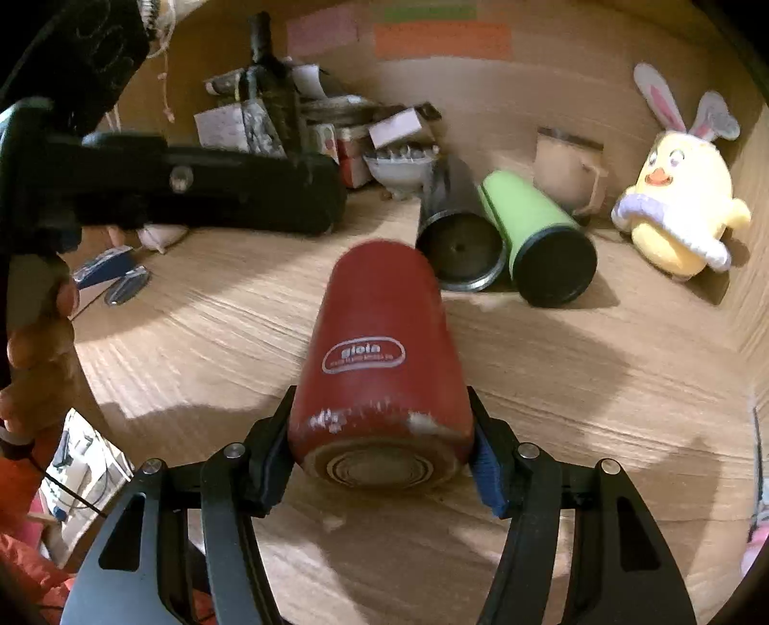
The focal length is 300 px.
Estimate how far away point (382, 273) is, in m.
0.124
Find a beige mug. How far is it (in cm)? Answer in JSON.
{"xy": [570, 174], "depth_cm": 26.0}
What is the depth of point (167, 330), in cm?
20.1
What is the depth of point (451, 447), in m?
0.077
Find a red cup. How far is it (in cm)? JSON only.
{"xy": [380, 413], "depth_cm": 7.2}
